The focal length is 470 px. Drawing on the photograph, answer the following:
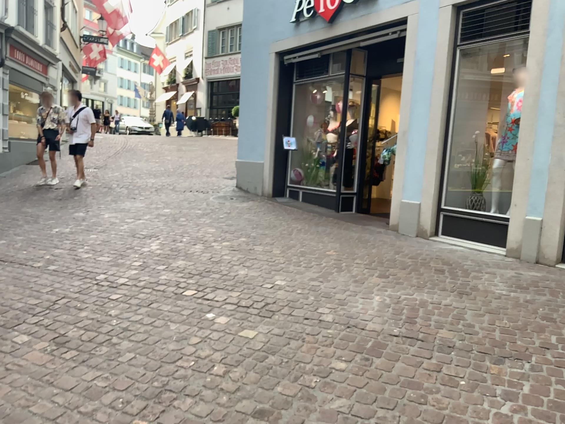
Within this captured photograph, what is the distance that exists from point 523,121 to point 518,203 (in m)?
0.77

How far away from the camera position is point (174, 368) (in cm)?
255

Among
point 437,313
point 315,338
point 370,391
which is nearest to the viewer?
point 370,391

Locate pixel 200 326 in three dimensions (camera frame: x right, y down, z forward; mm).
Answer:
(-497, 739, 3043)

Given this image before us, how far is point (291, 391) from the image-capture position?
2320 millimetres

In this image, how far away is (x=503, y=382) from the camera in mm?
2330

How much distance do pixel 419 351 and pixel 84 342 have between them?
2002 mm

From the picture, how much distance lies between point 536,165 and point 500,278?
1.25 meters

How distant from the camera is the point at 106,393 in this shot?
7.76 ft

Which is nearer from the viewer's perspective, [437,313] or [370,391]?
[370,391]

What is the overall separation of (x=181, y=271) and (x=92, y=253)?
113 cm

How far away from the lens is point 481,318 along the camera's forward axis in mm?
3055

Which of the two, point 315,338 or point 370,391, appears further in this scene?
point 315,338

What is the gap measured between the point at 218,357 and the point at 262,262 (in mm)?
1739

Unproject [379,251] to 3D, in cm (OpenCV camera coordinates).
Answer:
(102, 39, 471)

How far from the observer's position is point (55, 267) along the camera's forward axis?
169 inches

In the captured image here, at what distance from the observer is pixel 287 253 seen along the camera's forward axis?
4621mm

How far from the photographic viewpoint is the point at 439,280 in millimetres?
3803

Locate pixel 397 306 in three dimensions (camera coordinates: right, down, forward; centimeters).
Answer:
(83, 66, 327)

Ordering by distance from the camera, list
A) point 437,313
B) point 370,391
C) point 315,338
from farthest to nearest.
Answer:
point 437,313 > point 315,338 > point 370,391

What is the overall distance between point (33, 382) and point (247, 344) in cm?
116

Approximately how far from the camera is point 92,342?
289 cm
